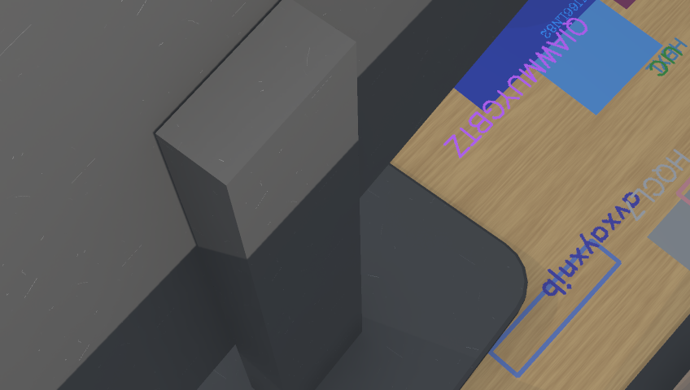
lens-to-point at <663, 258> distance:
58.1 centimeters
the point at <85, 62> distance to camera:
25.5 centimeters
foreground pick, the point at <378, 343> vs the point at <177, 22>:
the point at <177, 22>
spatial distance the point at <85, 62> to the point at <311, 259>:
16.5 centimeters
the point at <243, 361> distance to camera:
50.2 centimeters
camera proximity the point at <311, 259> vs the point at <455, 264>:
the point at <311, 259>
